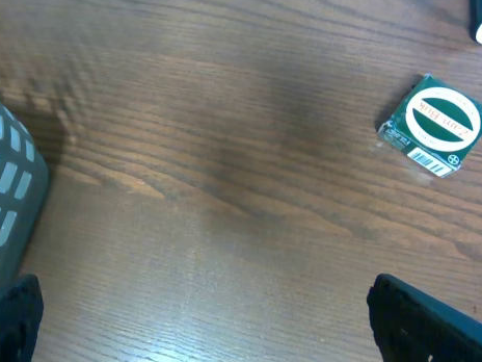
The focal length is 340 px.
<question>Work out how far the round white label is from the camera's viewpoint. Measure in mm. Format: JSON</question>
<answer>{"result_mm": 279}</answer>
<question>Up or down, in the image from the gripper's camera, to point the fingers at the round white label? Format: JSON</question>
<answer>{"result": "up"}</answer>
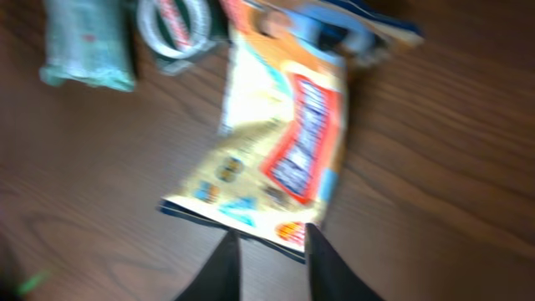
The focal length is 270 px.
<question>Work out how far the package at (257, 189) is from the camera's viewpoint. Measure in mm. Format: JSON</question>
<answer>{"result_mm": 198}</answer>
